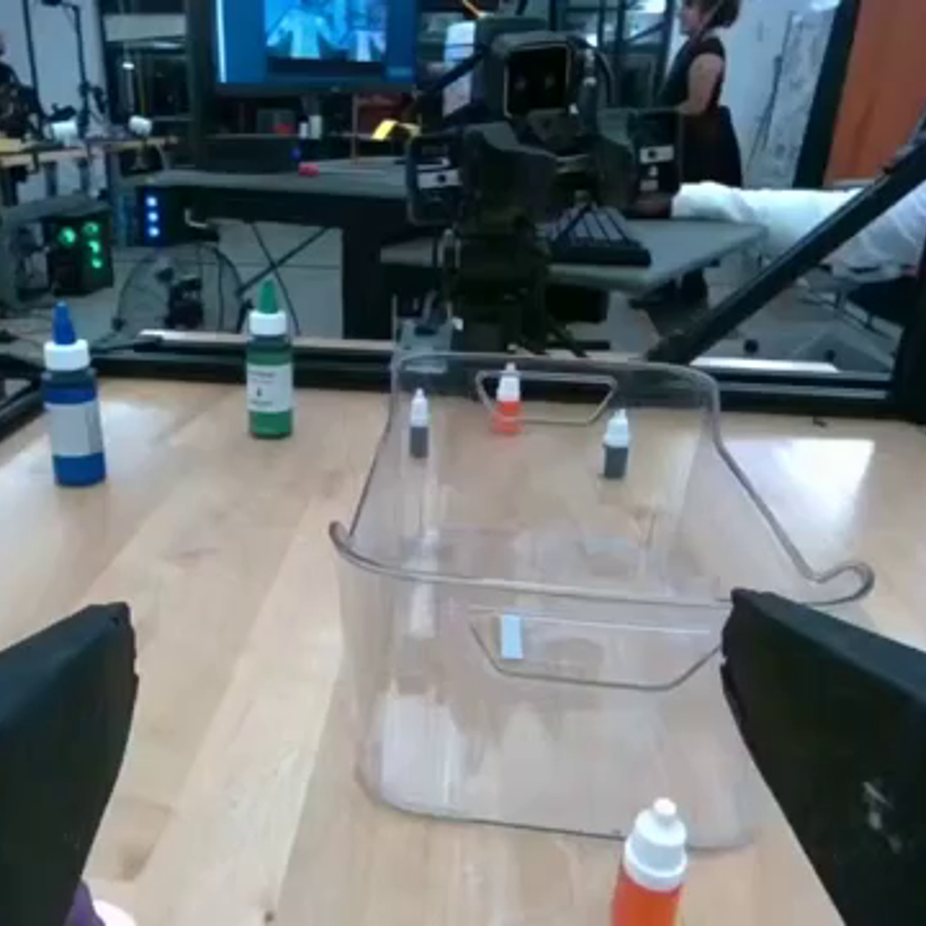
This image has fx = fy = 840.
> Vertically, in the gripper's view, how far is the container located at [587, 718] from the jaws' center line? Answer in a sentence.
In the wrist camera image, the vertical offset of the container located at [587, 718] from the gripper's pointing line is 11.7 cm down.
> To center the gripper on the orange bottle located at [657, 844], go left or right? Answer in a sentence.
The orange bottle located at [657, 844] lies to the gripper's right.
> Could you work out how far sideways the hand has to go to line up with the container located at [587, 718]? Answer in a sentence.
Lining my fingers up with the container located at [587, 718] takes a sideways move of 7.0 cm right.
